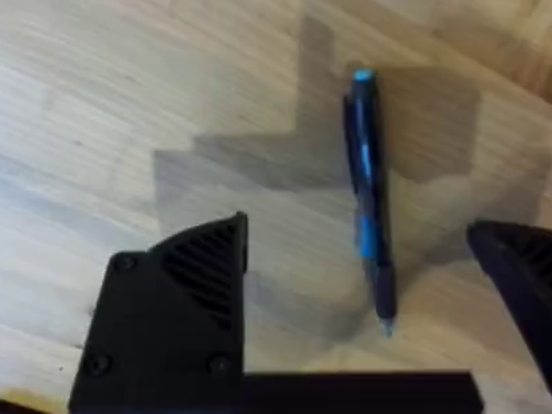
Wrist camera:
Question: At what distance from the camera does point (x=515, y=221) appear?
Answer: Approximately 24.7 cm.

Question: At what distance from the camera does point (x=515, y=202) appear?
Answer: Approximately 24.3 cm.

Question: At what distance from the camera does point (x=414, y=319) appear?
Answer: Approximately 27.2 cm.

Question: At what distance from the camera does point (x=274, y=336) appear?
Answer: Approximately 27.1 cm.

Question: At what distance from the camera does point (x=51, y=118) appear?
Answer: Approximately 21.0 cm.

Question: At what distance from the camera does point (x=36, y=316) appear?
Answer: Approximately 25.6 cm.

